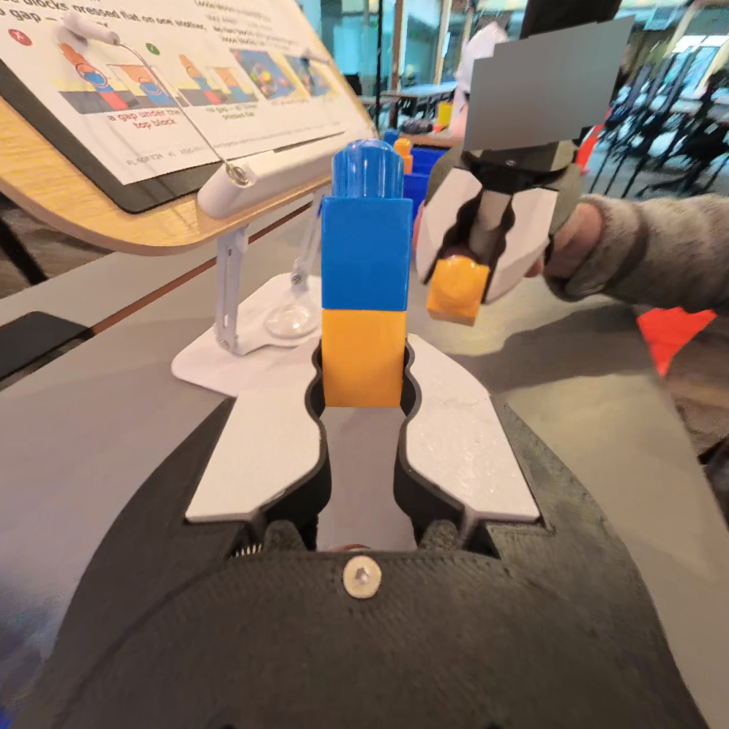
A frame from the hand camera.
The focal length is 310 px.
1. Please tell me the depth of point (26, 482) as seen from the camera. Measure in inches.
I'd say 8.6 in.
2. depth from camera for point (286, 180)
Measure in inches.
Its depth is about 7.7 in.
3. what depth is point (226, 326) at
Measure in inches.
11.1 in from the camera.
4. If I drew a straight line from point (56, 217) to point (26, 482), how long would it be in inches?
That's roughly 8.4 in.
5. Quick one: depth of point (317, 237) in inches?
13.9 in, roughly.
